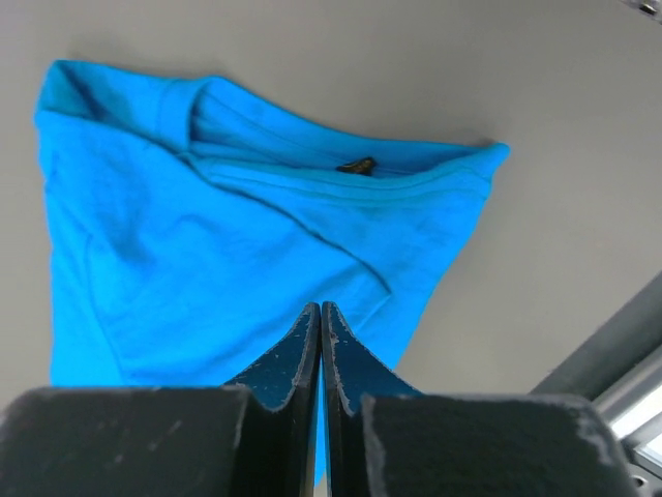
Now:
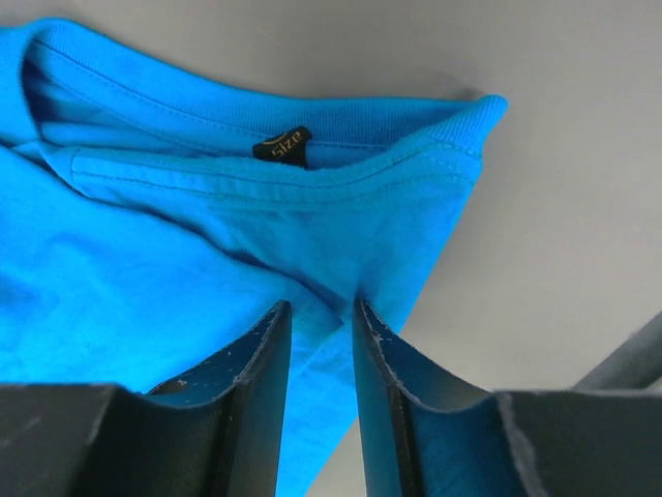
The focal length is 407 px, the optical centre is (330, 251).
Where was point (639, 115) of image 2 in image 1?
[600, 165]
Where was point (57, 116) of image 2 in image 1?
[200, 137]
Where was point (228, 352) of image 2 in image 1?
on the gripper
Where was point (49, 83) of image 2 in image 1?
[199, 116]
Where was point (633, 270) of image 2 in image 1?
[601, 276]
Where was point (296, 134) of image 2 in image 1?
[366, 161]
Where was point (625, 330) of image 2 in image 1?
[597, 324]
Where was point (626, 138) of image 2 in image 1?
[592, 180]
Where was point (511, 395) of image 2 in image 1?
on the gripper
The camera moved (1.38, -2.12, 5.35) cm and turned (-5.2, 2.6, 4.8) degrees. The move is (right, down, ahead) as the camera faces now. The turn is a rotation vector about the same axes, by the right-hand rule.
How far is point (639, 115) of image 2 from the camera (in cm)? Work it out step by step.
Same point in image 1: (600, 165)
Lens distortion: small
With the camera's turn undone = (600, 165) rotated by (5.2, -2.6, -4.8) degrees = (571, 107)
Disparity in x = 571 - 639 = -68 px
Pixels from centre = 571 - 330 = 241 px
Depth = (focal length * move right - pixels from centre * move ahead) / disparity = (407 * 1.38 - 241 * 5.35) / (-68) = (561.66 - 1289.35) / (-68) = -727.69 / (-68) = 10.7 cm
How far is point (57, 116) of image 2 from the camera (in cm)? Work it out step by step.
Same point in image 1: (200, 137)
Lens distortion: small
With the camera's turn undone = (200, 137) rotated by (5.2, -2.6, -4.8) degrees = (164, 107)
Disparity in x = 164 - 57 = 107 px
Pixels from centre = 164 - 330 = -166 px
Depth = (focal length * move right - pixels from centre * move ahead) / disparity = (407 * 1.38 - (-166) * 5.35) / 107 = (561.66 - (-888.1)) / 107 = 1449.76 / 107 = 13.5 cm
